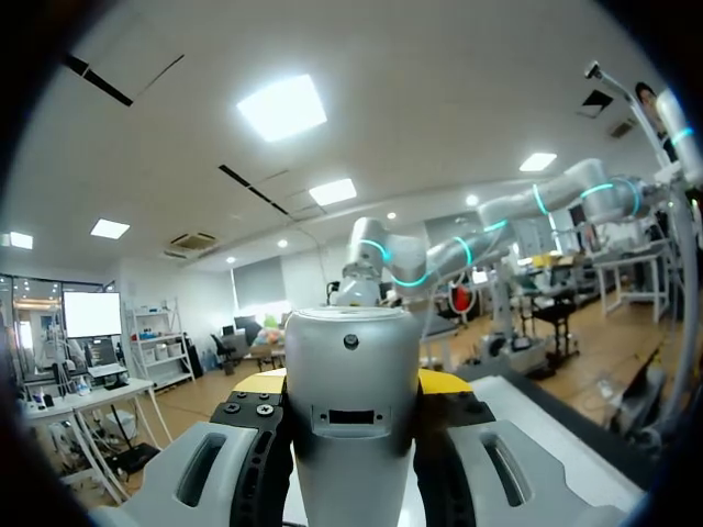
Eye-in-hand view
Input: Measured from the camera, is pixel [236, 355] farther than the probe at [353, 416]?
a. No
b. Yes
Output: b
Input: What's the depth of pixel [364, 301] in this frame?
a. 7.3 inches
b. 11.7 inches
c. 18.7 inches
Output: c
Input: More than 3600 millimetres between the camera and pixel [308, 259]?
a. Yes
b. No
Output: a
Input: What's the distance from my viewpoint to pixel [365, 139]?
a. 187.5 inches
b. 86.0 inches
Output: b
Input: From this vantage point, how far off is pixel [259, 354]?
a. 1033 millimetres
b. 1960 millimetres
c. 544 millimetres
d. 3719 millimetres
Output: b
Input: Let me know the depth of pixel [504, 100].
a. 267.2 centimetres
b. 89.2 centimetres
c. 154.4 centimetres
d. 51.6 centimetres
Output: c
